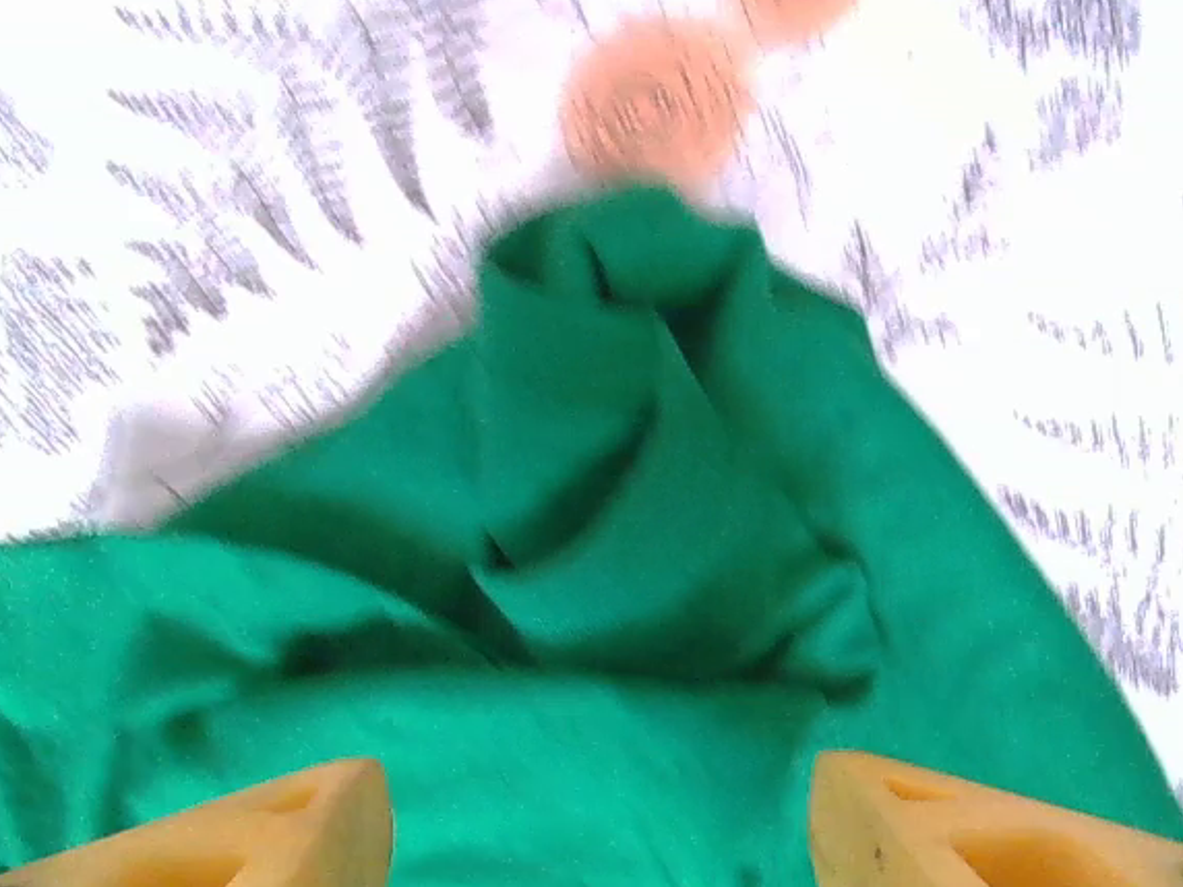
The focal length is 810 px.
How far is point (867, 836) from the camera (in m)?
0.076
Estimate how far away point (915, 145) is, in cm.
16.8
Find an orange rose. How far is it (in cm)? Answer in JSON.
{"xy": [658, 102], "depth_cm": 17.8}
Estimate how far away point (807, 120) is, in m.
0.172
